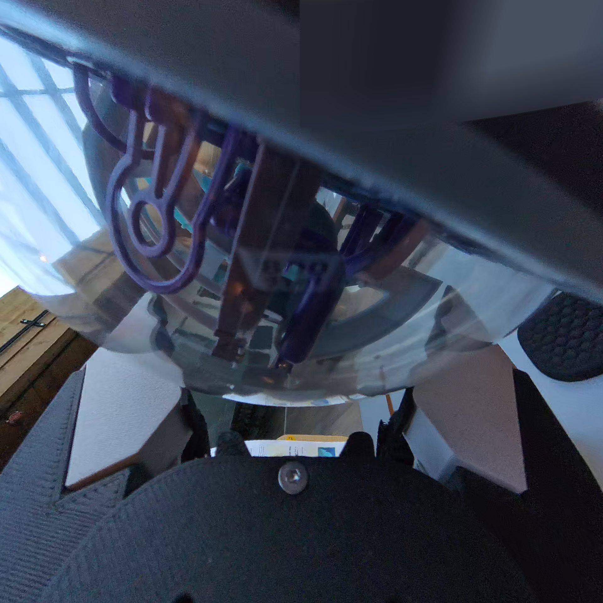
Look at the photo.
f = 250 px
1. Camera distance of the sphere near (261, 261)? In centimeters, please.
That's 4.7 centimeters.
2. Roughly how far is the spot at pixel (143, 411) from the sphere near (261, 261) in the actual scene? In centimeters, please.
roughly 5.4 centimeters
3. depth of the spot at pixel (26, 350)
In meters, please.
2.694 meters or so.
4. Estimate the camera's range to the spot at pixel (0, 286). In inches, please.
It's about 122.4 inches away.
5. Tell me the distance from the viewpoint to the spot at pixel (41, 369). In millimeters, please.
It's about 3163 millimeters away.
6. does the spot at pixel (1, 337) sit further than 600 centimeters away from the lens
no
